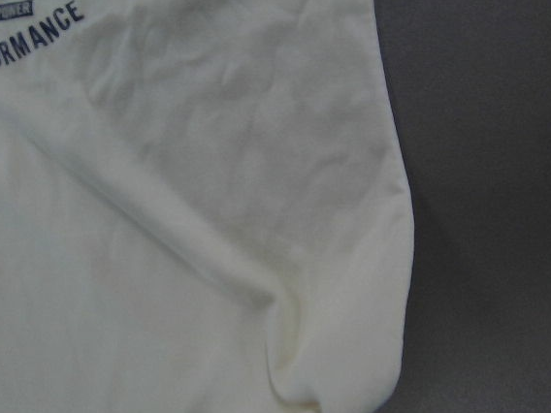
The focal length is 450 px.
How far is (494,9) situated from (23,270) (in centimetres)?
23.8

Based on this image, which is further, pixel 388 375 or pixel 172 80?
pixel 172 80

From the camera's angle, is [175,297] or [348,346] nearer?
[348,346]

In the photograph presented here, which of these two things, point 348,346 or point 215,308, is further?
point 215,308

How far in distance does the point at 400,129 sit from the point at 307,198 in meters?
0.05

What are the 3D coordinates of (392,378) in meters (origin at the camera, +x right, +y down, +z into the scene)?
(0.047, 0.070, 0.180)

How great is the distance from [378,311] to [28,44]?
0.20 m

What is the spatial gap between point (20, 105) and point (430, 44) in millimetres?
184

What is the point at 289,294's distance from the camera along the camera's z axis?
0.639 feet

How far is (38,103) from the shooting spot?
8.20 inches

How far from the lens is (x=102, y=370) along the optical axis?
21.4 centimetres

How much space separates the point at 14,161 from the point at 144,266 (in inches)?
3.10

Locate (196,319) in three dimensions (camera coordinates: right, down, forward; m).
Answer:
(-0.036, 0.051, 0.204)

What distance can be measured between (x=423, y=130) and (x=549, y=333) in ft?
0.33

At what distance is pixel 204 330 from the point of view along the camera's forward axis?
20.4cm

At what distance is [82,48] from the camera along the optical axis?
0.20 meters

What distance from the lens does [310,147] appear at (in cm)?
19.2

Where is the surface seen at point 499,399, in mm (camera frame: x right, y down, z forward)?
(96, 83, 190)

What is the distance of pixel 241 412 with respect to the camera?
19.9cm

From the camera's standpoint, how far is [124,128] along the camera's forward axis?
0.669 feet

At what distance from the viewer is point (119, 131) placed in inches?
8.04
